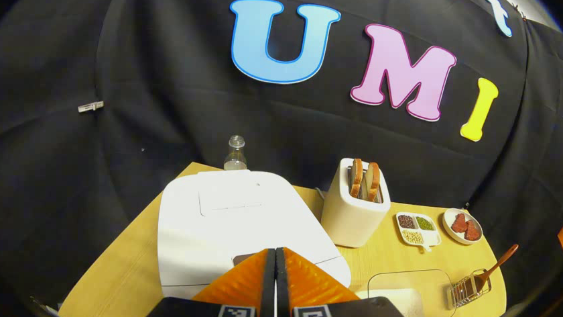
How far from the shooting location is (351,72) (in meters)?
0.584

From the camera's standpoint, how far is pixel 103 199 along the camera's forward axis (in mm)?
660

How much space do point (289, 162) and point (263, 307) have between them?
662mm

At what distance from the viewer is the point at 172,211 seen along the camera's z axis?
283 millimetres

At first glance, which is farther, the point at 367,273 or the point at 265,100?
the point at 265,100

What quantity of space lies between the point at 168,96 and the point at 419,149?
2.998 ft

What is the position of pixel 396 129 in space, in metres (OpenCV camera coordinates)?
(0.394, -0.107, 0.652)

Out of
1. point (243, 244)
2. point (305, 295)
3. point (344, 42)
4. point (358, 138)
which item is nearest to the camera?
point (305, 295)

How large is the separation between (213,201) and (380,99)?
590mm

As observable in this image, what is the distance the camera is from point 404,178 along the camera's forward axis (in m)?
0.735

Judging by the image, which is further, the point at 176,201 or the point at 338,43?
the point at 338,43

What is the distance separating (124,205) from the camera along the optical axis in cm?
74.8

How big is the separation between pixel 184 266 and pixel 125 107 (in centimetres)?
71.7

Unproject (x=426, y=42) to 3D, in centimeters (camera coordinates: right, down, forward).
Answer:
(48.2, -42.0, 47.9)

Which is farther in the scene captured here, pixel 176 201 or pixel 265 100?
pixel 265 100

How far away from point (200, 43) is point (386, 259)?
0.897m

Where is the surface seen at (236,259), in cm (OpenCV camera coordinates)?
(-5.2, 13.9, 22.8)

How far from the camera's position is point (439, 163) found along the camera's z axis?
0.688 m

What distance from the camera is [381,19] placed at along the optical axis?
1.552 ft

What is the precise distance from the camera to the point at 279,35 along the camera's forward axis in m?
0.547

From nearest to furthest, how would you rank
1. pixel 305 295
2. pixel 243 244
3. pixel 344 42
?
pixel 305 295 < pixel 243 244 < pixel 344 42

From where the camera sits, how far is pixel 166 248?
8.62 inches

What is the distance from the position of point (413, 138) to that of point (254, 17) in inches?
27.60
